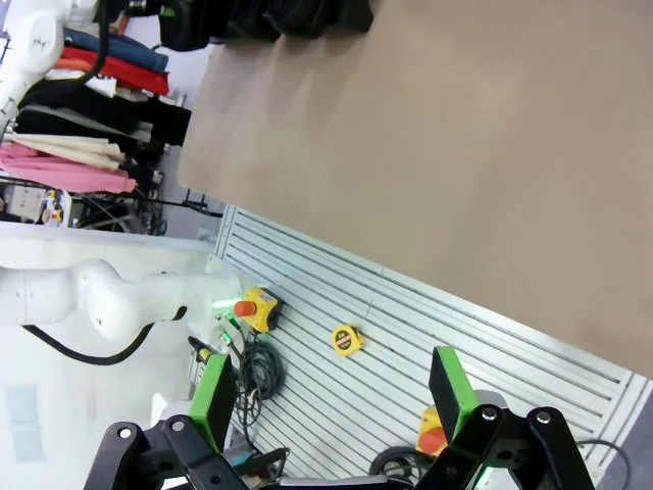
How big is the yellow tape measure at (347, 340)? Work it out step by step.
Actual span: about 5.9 cm
Opposite edges: (340, 326), (353, 352)
Apparent span = sqrt((353 - 340)^2 + (352 - 326)^2) = 29 px
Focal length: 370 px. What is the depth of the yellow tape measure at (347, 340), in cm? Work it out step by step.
Depth = focal length * actual span / apparent span = 370 * 5.9 / 29 = 75.3 cm
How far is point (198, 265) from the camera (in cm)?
207.7
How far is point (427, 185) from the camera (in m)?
0.498
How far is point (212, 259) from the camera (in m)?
1.014
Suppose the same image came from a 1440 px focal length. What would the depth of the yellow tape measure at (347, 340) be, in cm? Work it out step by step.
Depth = focal length * actual span / apparent span = 1440 * 5.9 / 29 = 293.0 cm
